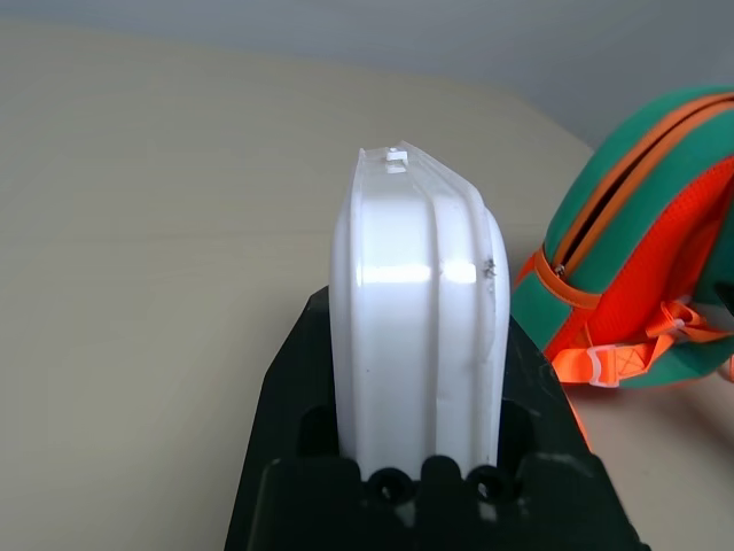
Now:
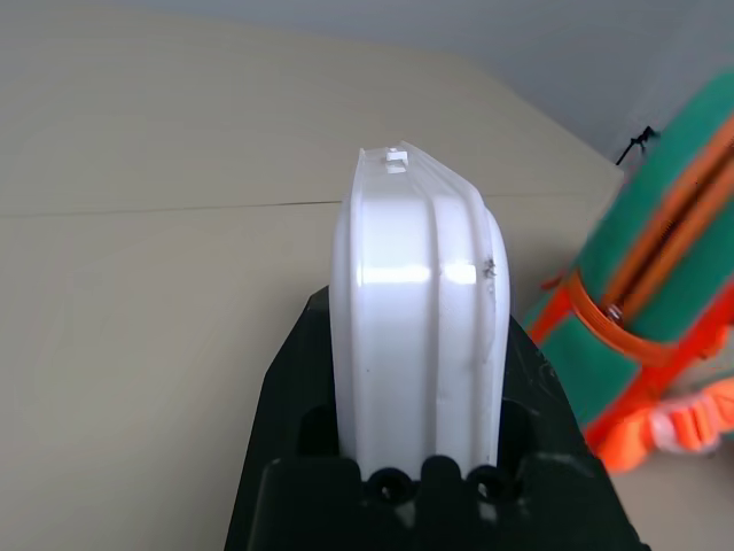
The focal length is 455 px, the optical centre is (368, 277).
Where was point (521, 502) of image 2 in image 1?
on the gripper
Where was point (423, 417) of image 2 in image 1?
moved
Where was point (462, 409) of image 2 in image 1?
moved
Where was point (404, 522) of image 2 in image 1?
on the gripper
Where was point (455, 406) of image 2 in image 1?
moved
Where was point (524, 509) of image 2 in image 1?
on the gripper
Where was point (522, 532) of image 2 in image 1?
on the gripper
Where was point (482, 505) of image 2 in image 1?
on the gripper
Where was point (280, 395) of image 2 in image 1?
on the gripper
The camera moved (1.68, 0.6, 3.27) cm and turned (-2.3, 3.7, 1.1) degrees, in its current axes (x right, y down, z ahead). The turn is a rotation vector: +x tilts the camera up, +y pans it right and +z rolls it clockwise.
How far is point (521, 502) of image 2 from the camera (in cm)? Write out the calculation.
In image 1: it moves with the camera, so can't triangulate
Estimated depth ≈ 5.8 cm
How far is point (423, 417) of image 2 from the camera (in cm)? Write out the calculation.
In image 1: it moved, so can't triangulate
Estimated depth ≈ 6.9 cm
